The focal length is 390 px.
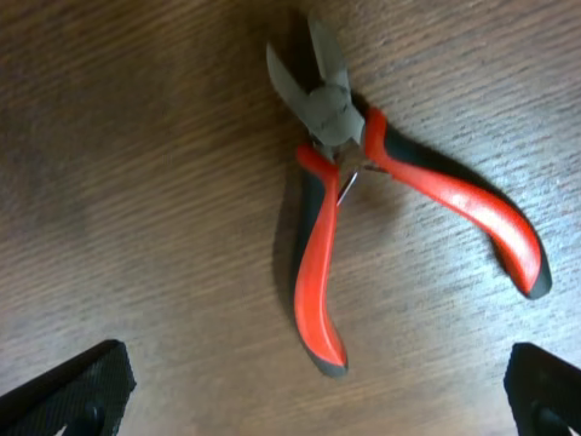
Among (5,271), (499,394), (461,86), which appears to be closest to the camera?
(461,86)

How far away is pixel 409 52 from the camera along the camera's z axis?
0.327 ft

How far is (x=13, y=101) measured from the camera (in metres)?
0.11

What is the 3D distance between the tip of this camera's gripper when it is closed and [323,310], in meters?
0.03

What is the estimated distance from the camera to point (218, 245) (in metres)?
0.13

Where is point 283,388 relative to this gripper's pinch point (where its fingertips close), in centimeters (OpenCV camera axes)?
(-0.8, 3.3, 6.1)

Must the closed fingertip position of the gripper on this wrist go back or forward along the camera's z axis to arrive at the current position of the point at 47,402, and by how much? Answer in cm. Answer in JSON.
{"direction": "back", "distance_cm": 2.5}

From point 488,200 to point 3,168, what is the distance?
0.451 ft

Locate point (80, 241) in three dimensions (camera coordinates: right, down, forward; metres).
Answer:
(-0.065, 0.007, 0.126)

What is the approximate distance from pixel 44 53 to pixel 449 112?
10.7 centimetres

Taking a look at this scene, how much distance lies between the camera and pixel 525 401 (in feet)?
0.27

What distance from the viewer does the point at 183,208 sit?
12.1 centimetres

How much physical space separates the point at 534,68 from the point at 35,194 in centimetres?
14.5

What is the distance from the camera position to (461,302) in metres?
0.14

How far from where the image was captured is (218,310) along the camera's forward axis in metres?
0.14

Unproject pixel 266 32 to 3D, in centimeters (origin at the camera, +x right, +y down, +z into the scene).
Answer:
(-0.6, -4.7, 9.9)

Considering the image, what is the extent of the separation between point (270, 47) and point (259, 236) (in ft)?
0.18

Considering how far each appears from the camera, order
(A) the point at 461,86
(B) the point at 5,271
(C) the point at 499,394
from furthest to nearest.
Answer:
(C) the point at 499,394 > (B) the point at 5,271 > (A) the point at 461,86

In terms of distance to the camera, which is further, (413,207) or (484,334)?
(484,334)

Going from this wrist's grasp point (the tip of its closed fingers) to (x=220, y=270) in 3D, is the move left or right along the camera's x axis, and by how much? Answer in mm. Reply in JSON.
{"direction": "left", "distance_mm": 28}

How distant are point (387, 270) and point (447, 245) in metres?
0.02

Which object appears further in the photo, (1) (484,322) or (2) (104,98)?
(1) (484,322)

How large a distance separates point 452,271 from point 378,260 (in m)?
0.03

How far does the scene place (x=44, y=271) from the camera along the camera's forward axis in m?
0.13

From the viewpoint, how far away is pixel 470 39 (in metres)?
0.10

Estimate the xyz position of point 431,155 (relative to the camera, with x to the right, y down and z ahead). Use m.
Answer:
(0.041, -0.018, 0.112)

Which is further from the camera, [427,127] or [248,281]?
[248,281]
